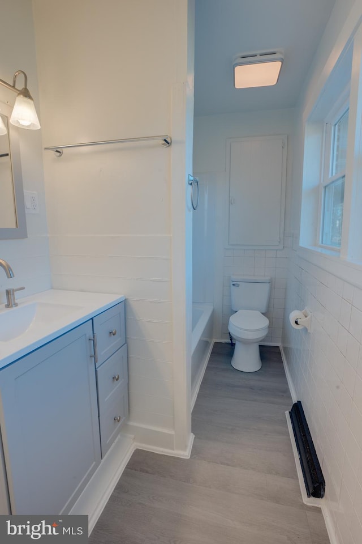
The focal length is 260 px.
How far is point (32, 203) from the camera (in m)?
1.481
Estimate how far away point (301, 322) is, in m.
1.741
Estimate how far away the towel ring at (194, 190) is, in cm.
144.3
